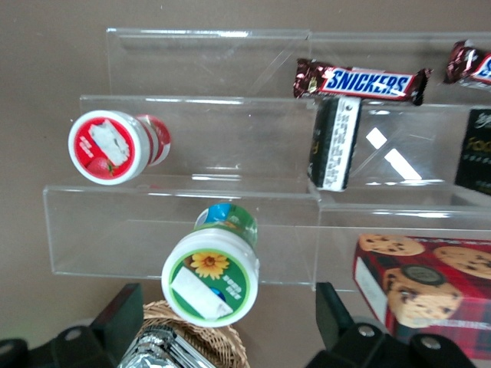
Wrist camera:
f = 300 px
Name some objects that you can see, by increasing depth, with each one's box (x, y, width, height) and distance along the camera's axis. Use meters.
- green white jar: [161, 203, 98, 124]; 0.163 m
- red cookie box: [354, 234, 137, 125]; 0.167 m
- red white jar: [68, 110, 102, 76]; 0.214 m
- black box: [308, 97, 53, 95]; 0.233 m
- black box: [455, 109, 36, 86]; 0.262 m
- brown Snickers bar: [294, 58, 138, 48]; 0.322 m
- brown Snickers bar: [444, 41, 47, 47]; 0.324 m
- silver foil package: [117, 326, 99, 42]; 0.345 m
- clear acrylic display stand: [44, 96, 447, 194]; 0.379 m
- wicker basket: [142, 301, 108, 67]; 0.420 m

